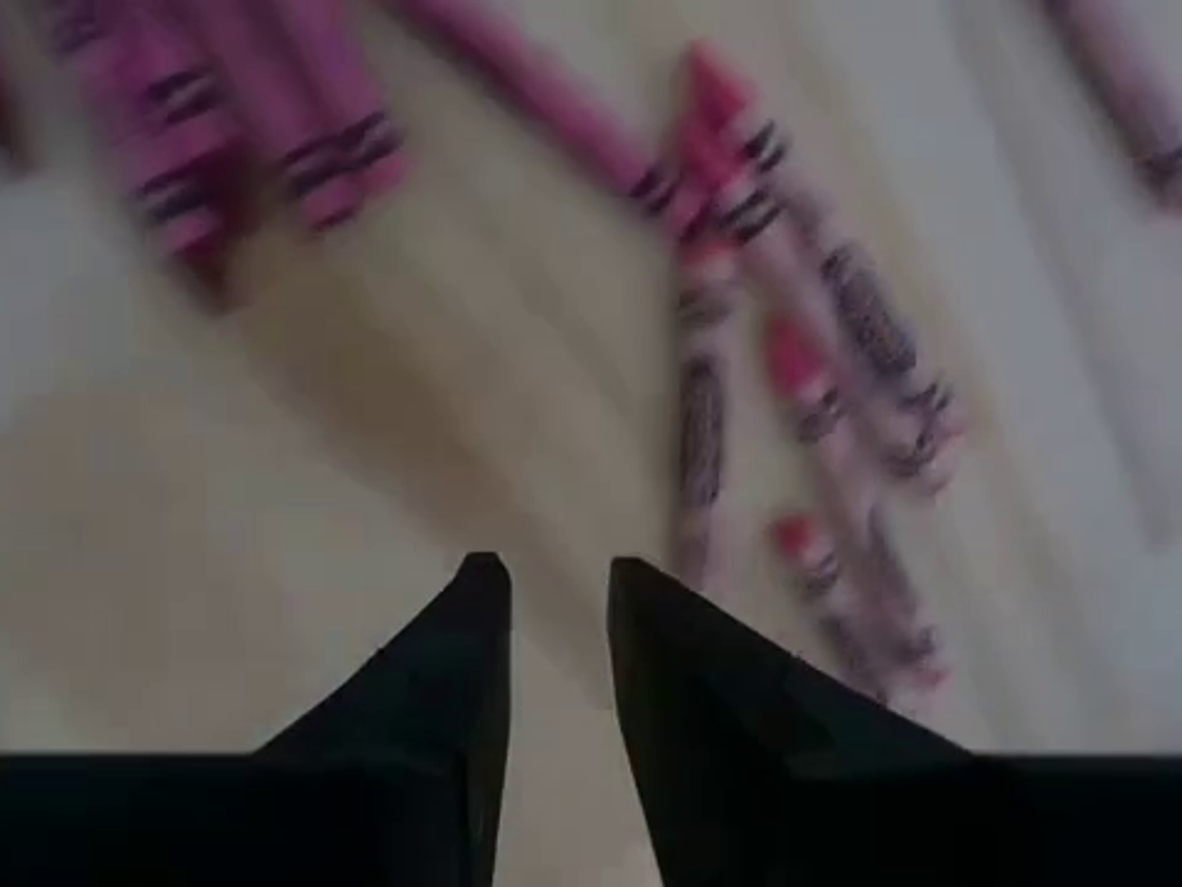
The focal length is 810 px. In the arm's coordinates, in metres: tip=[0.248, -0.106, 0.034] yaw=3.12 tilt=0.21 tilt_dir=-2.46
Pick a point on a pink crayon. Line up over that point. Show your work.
Pink crayon: at (1158, 131)
Spot straight below the gripper: (507, 488)
Error right in the image ≈ 0.131 m
Error up in the image ≈ 0.069 m
Image right, in the arm's axes = (cos(yaw), sin(yaw)) = (cos(3.12), sin(3.12)) = (-1.000, 0.022)
Image up, in the arm's axes = (-sin(yaw), cos(yaw)) = (-0.022, -1.000)
Move = error right × image right + error up × image up = 0.131 × (-1.000, 0.022) + 0.069 × (-0.022, -1.000) = (-0.133, -0.066) m
Goal = tip + move = (0.248, -0.106) + (-0.133, -0.066) = (0.115, -0.172) m
Length of the move = √((-0.133)² + (-0.066)²) = 0.148 m
Lined up before the move (within 0.02 m)? 0.148 ≥ 0.02, so no
